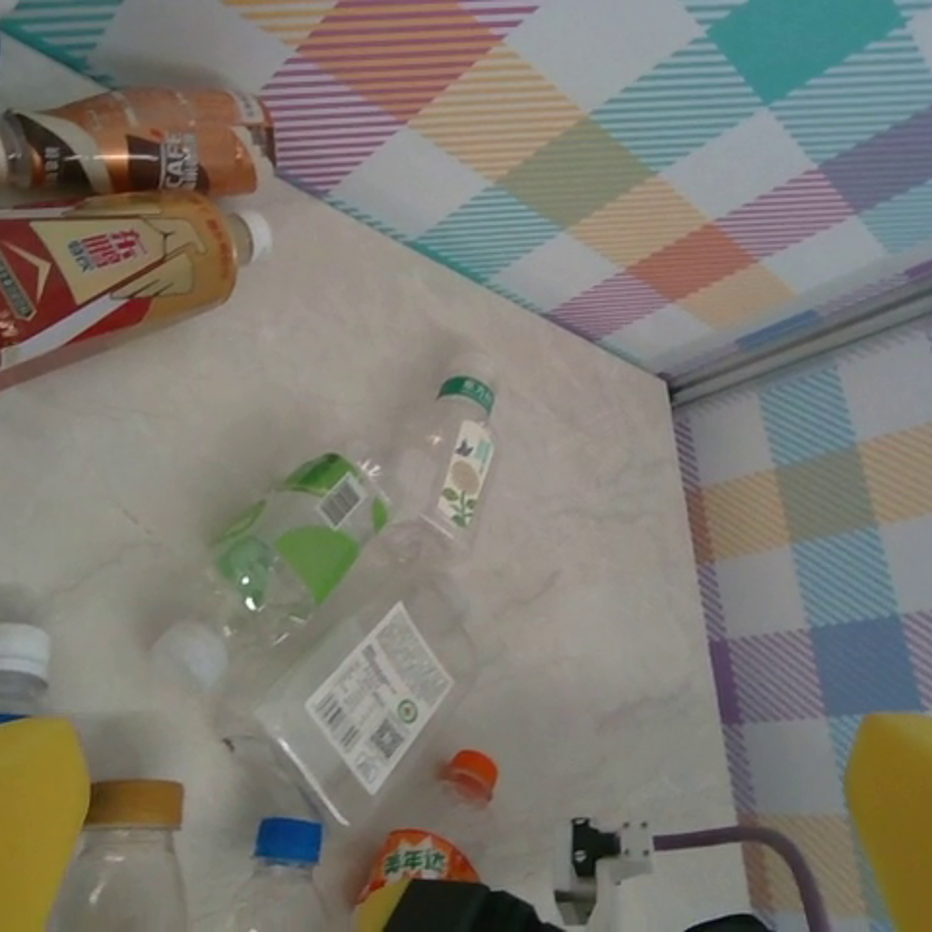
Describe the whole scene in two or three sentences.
Several plastic bottles, some clear and some with colourful labels, lie or stand on a pale, marbled surface. Brightly coloured checked panels border the surface at the top and right. Yellow gripper fingers and some dark mechanical parts show along the bottom of the view.
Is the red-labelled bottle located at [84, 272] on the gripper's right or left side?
Left!
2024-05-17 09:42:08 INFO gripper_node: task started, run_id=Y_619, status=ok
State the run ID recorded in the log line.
The run ID is Y_619.
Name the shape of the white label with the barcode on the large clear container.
Rectangular
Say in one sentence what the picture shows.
It shows an assortment of plastic drink bottles and containers on a light surface beside checked panels, seen from a robot gripper's camera.
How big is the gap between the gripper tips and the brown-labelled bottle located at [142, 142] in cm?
I'd put it at 39.4cm.
